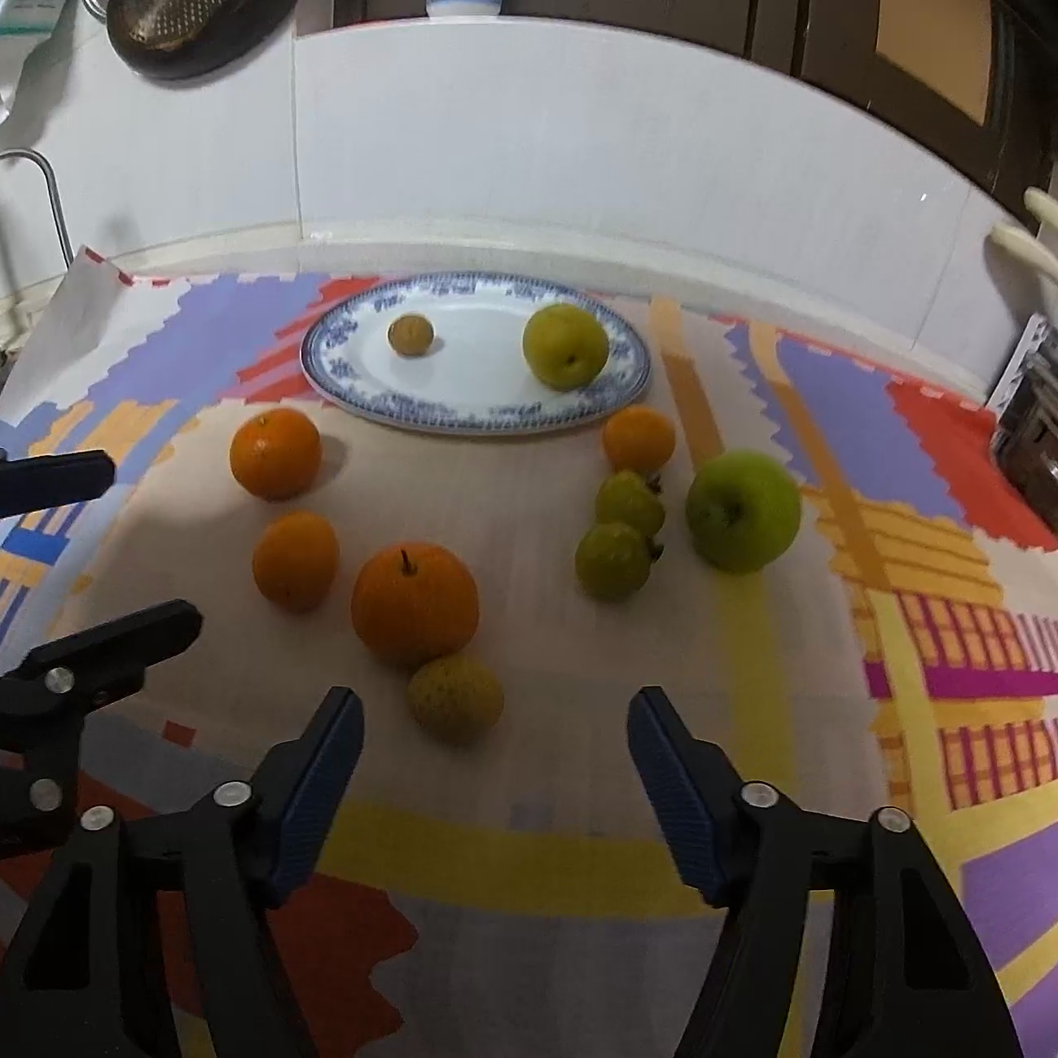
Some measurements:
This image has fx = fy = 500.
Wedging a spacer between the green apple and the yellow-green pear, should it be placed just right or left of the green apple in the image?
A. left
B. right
A.
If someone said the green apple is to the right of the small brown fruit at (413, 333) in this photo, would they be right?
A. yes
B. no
A.
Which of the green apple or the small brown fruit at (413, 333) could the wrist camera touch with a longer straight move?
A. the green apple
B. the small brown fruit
B.
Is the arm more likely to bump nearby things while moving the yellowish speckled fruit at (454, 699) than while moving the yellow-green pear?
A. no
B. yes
A.
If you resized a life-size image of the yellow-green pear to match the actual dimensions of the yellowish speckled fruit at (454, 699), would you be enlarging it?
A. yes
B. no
B.
